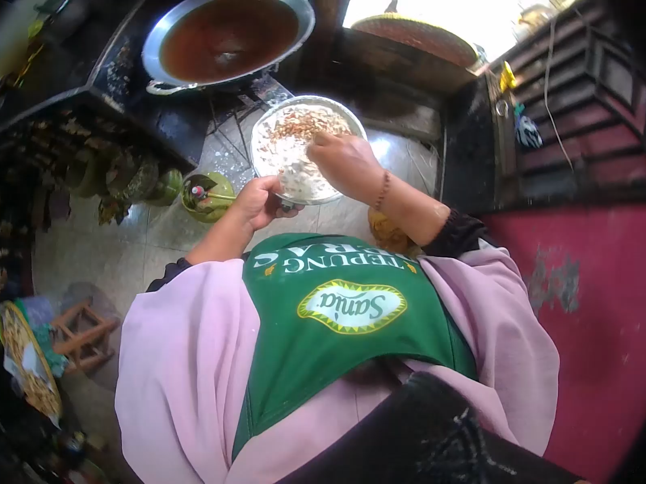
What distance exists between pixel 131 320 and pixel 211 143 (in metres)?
1.28

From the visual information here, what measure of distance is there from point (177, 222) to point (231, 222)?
1152 millimetres

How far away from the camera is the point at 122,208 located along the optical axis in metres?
1.13

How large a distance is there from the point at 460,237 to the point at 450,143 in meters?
1.20

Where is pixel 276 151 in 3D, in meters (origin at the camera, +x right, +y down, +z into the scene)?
(-0.077, -0.153, 0.393)

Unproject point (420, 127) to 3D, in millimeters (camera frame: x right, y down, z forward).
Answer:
(600, -691, 1315)

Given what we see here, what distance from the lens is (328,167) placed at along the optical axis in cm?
32.0

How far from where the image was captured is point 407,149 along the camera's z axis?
4.590 feet

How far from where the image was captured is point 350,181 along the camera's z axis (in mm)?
318

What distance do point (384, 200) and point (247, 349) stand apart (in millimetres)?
241

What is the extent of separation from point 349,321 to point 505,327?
150 millimetres

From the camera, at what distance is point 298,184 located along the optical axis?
403mm

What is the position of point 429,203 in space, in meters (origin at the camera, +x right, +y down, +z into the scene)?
(0.144, -0.052, 0.312)

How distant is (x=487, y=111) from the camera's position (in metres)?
0.85

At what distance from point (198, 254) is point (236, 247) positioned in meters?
0.06

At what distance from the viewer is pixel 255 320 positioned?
20.6 cm

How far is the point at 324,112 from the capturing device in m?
0.39

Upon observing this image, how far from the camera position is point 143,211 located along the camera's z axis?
1211 mm
